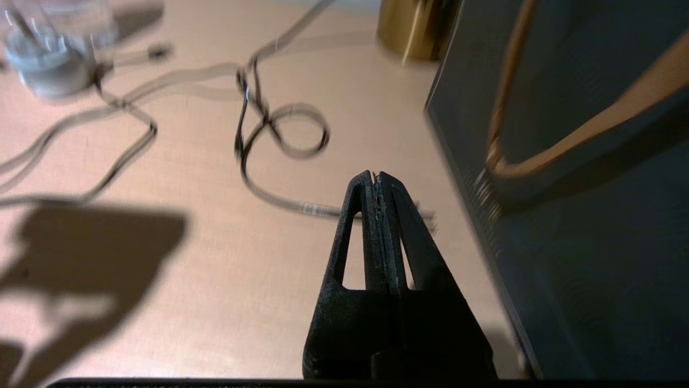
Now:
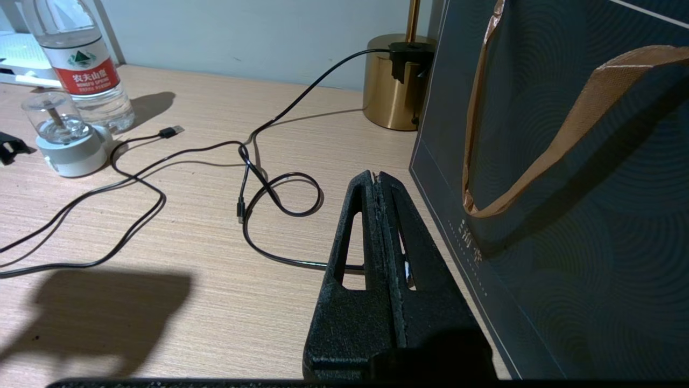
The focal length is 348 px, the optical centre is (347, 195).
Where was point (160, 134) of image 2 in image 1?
[148, 52]
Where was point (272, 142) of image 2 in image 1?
[274, 67]
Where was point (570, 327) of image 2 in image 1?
[593, 303]
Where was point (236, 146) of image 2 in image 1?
[233, 70]
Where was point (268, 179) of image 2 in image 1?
[269, 110]
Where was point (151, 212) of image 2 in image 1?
[141, 142]
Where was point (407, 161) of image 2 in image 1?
[424, 98]
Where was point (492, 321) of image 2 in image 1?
[501, 280]
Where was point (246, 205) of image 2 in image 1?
[245, 140]
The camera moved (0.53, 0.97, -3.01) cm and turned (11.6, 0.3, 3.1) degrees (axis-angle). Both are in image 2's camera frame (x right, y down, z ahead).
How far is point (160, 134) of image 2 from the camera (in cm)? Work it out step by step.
In image 1: (148, 52)
Lens distortion: small
With the camera's turn undone = (148, 52) rotated by (-11.6, -0.3, -3.1) degrees = (152, 139)
Disparity in x = 152 − 160 = -8 px, too small to triangulate
Depth ≈ 46.5 cm
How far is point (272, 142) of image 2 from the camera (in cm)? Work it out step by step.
In image 1: (274, 67)
Lens distortion: small
With the camera's turn undone = (274, 67) rotated by (-11.6, -0.3, -3.1) degrees = (271, 146)
Disparity in y = 146 − 142 = 4 px, too small to triangulate
Depth ≈ 47.1 cm
